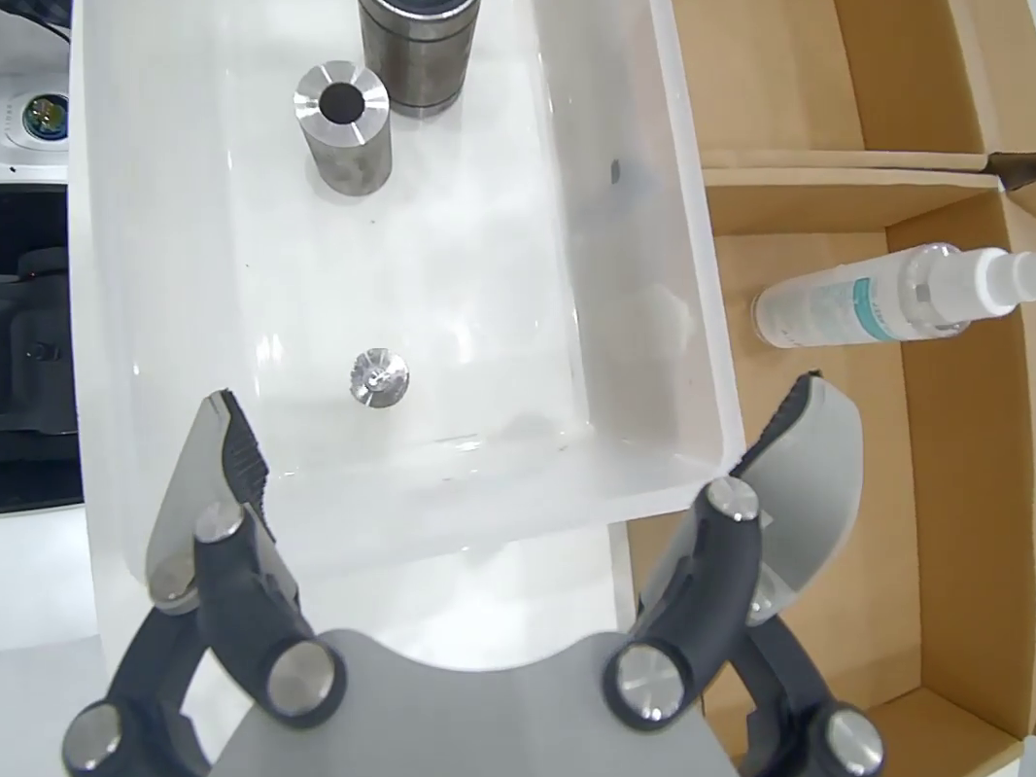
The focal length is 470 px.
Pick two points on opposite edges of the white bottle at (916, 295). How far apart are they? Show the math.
Actual size ≈ 3.8 cm
Endpoints: (906, 249), (925, 338)
Size in pixels = √((925 - 906)² + (338 - 249)²) = 91 px
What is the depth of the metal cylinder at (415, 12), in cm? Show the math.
Actual size ≈ 4.7 cm
Endpoints: (361, 18), (479, 5)
Size in pixels = √((479 - 361)² + (18 - 5)²) = 119 px
Depth = focal length × actual size / size in pixels = 470 × 4.7 / 119 = 18.6 cm
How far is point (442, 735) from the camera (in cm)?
5.3
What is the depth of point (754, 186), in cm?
20.0
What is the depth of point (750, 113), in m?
0.271
